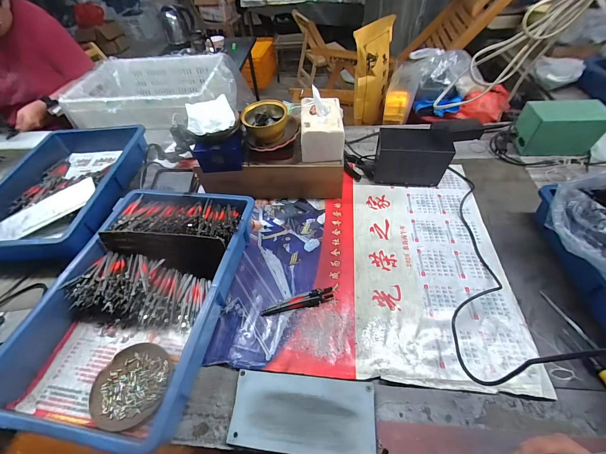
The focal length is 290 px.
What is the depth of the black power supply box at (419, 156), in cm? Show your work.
Edge pixels: (375, 156), (454, 155)
Physical size ≈ 18.9 cm
Apparent size = √((454 - 375)² + (156 - 155)²) = 79 px
Depth = focal length · physical size / apparent size = 290 · 18.9 / 79 = 69.4 cm
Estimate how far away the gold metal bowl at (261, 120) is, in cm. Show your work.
Edge pixels: (240, 117), (288, 117)
Physical size ≈ 10.6 cm
Apparent size = 288 - 240 = 48 px
Depth = focal length · physical size / apparent size = 290 · 10.6 / 48 = 64.0 cm
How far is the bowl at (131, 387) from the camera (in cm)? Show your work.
Edge pixels: (130, 345), (130, 429)
Physical size ≈ 12.6 cm
Apparent size = 429 - 345 = 84 px
Depth = focal length · physical size / apparent size = 290 · 12.6 / 84 = 43.5 cm
